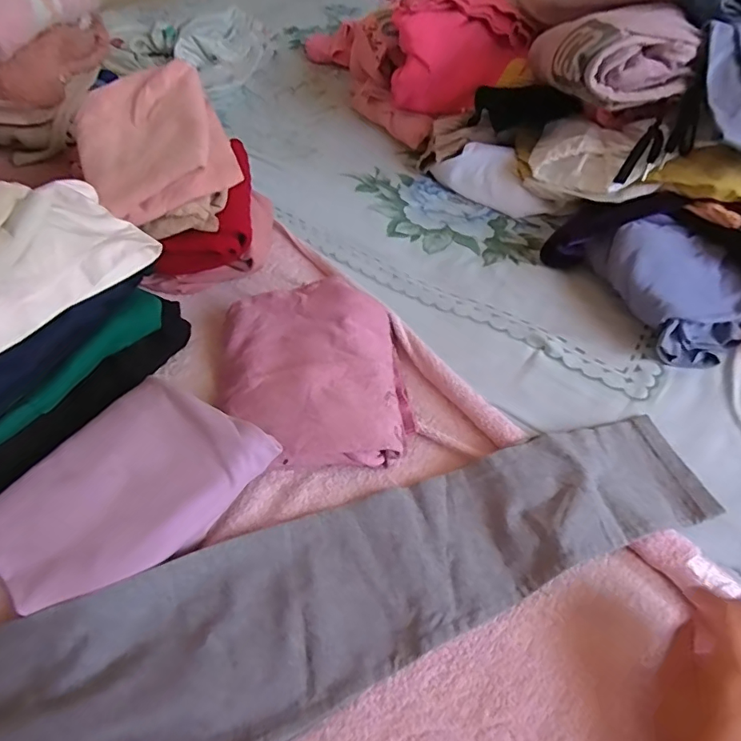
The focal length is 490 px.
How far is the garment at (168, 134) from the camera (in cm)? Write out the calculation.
Edge pixels: (82, 175), (218, 117)
Actual size ≈ 16.3 cm
Apparent size = sqrt((218 - 82)^2 + (175 - 117)^2) = 148 px
Depth = focal length * actual size / apparent size = 490 * 16.3 / 148 = 54.0 cm
